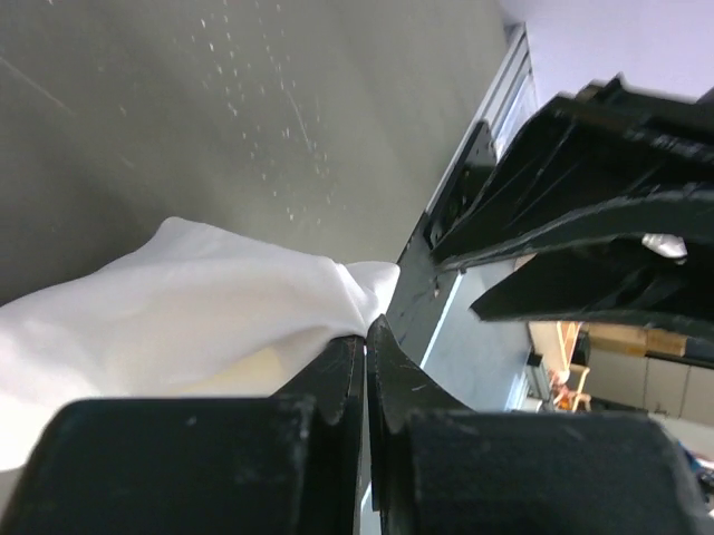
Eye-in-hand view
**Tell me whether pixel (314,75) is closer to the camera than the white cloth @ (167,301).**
No

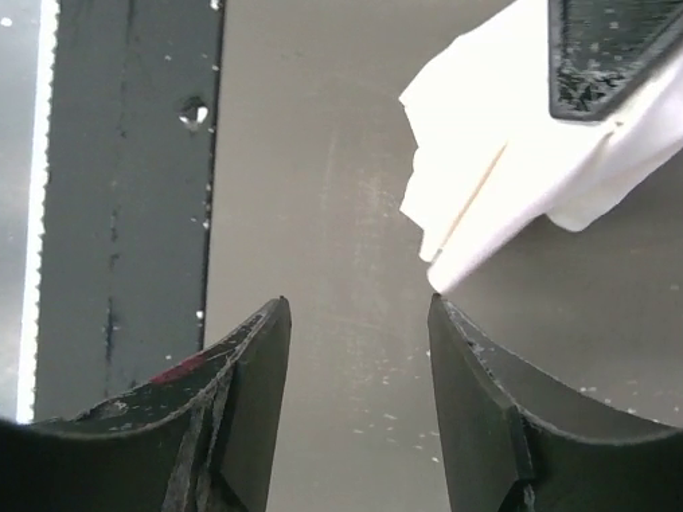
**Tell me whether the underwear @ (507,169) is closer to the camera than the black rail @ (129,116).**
Yes

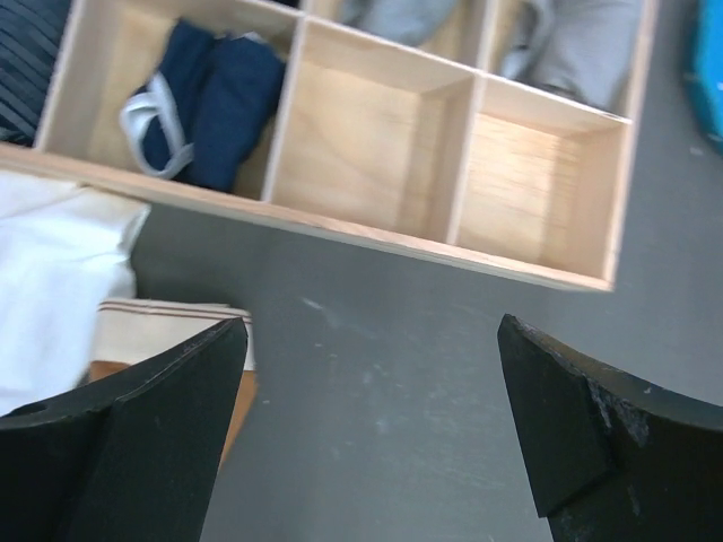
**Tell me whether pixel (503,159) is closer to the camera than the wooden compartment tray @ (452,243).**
No

